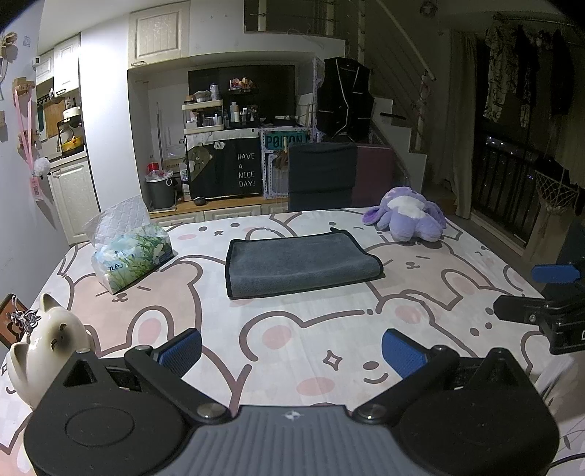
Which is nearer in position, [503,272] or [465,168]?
[503,272]

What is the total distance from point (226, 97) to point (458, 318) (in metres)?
2.199

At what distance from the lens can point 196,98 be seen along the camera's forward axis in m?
1.778

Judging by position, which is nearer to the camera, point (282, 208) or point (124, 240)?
point (124, 240)

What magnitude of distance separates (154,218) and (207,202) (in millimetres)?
485

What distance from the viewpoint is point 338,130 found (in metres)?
1.966

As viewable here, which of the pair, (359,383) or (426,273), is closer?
(359,383)

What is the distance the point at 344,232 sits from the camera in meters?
0.636

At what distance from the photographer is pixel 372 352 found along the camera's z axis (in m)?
0.375

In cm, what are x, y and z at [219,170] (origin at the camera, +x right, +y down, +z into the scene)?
(-58.1, -78.9, 208.9)

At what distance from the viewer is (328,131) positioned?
196.2 centimetres

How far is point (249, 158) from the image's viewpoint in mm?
2078

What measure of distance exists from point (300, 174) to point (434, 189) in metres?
2.212

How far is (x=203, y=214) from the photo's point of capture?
2.157 m

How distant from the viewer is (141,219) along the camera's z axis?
1.705 ft

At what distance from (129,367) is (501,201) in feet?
10.656

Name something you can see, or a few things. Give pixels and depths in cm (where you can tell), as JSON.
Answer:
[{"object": "tissue pack", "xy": [128, 253], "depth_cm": 47.3}, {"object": "purple plush toy", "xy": [408, 216], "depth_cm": 63.0}, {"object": "white cat figurine", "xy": [44, 344]}, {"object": "table", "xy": [329, 330], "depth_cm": 41.2}, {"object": "dark chair", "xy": [322, 176], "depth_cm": 134.6}, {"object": "grey towel", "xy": [298, 266], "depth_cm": 53.5}]

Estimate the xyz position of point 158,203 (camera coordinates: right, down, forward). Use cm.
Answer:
(-111.6, -54.0, 207.7)
